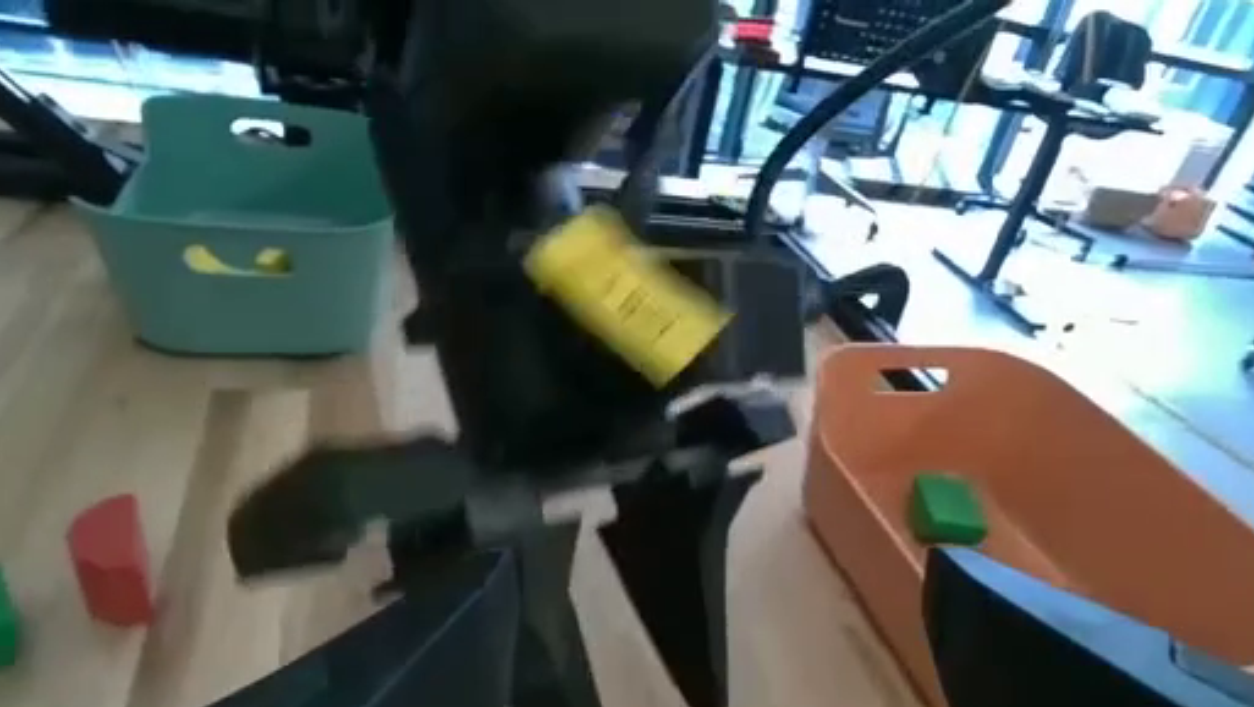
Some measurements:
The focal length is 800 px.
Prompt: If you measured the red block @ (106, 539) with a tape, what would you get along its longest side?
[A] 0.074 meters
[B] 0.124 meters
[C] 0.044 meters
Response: C

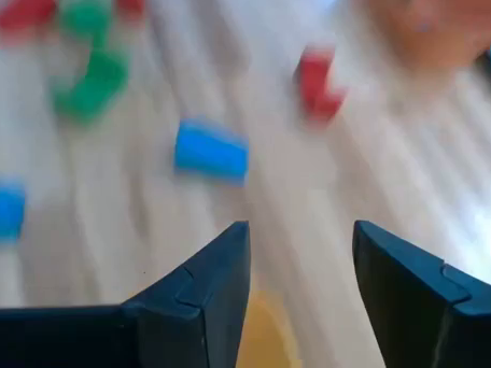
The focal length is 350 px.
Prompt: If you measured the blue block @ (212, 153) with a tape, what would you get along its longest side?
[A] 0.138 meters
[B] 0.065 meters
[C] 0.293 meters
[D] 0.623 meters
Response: B

